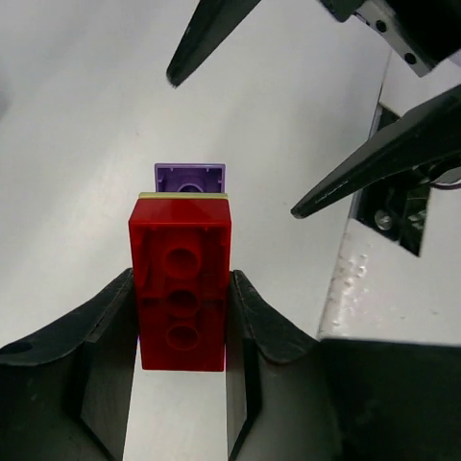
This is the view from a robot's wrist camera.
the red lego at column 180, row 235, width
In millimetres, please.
Probably around 31 mm.
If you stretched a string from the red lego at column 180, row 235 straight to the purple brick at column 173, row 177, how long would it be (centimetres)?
Just about 6 cm.
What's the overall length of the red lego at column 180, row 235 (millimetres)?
I'd put the red lego at column 180, row 235 at 65 mm.
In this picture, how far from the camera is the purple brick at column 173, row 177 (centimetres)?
Maybe 17 cm.
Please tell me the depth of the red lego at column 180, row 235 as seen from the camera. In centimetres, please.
Looks like 12 cm.
